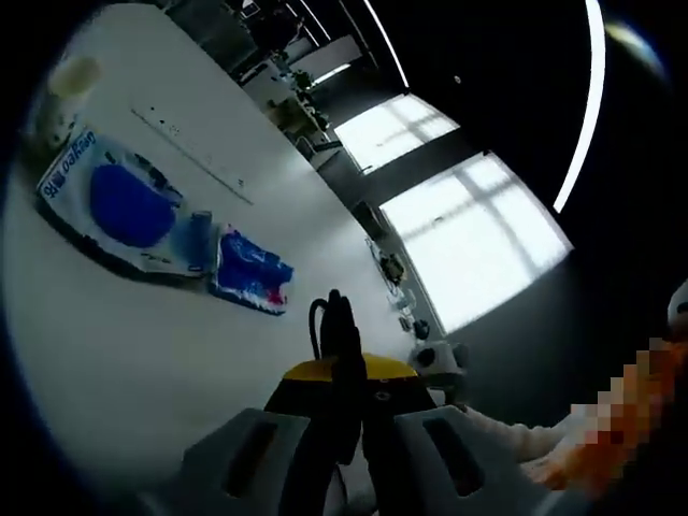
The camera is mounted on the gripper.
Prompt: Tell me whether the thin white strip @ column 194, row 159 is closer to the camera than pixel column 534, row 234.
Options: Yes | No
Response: Yes

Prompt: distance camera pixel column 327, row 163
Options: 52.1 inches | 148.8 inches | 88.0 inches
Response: 52.1 inches

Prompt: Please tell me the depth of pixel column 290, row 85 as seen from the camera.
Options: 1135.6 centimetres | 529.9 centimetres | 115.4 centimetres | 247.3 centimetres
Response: 247.3 centimetres

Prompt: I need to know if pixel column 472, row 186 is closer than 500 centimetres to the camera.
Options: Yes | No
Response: Yes

